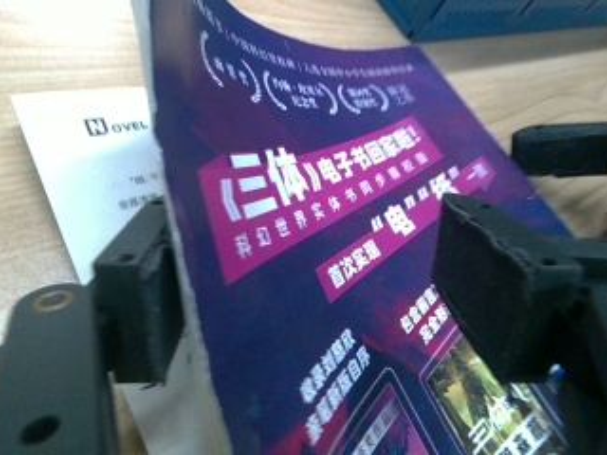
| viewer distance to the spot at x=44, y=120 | 12.7 centimeters |
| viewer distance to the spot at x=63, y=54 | 14.3 centimeters |
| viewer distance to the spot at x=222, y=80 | 13.1 centimeters |
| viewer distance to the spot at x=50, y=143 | 12.4 centimeters |
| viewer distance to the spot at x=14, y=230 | 10.9 centimeters |
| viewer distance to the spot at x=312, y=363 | 9.7 centimeters |
